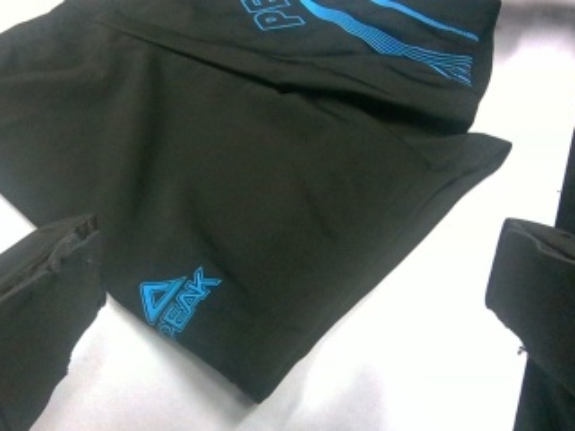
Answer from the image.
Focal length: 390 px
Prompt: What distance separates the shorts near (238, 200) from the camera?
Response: 19.6cm

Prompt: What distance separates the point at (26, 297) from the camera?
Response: 5.9cm

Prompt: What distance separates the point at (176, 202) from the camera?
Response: 19.2cm

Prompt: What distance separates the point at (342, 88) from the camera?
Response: 24.9cm

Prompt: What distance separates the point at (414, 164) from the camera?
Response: 22.4cm

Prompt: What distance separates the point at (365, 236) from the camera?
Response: 19.0cm

